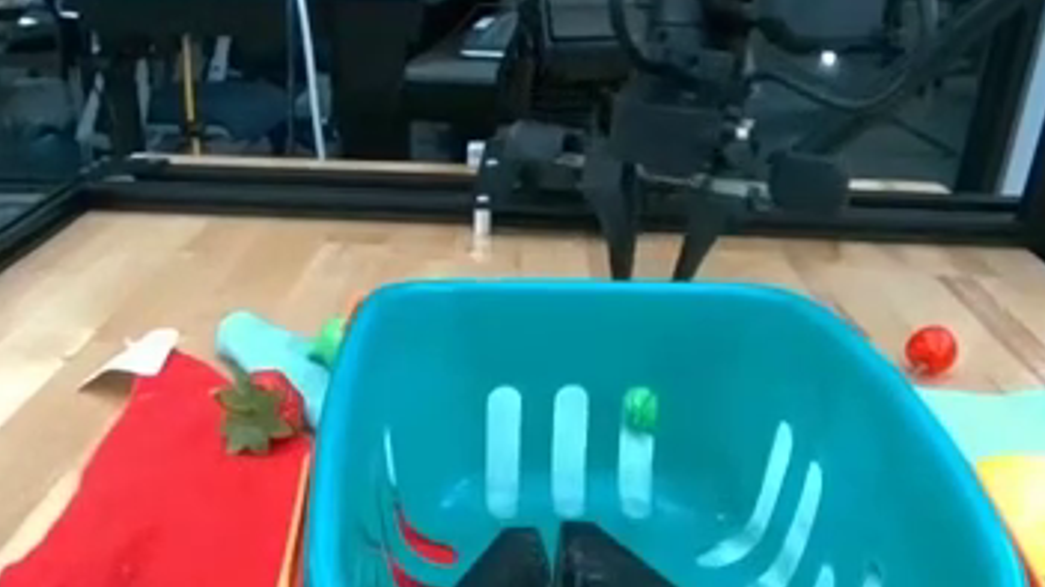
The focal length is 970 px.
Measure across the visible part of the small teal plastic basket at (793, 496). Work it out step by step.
Physical size ≈ 15.6 cm
Edge pixels: (318, 467), (1003, 528)
Size in pixels = √((1003 − 318)² + (528 − 467)²) = 688 px
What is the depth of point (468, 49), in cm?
102.3
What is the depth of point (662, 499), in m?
0.380
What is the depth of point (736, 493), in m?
0.364
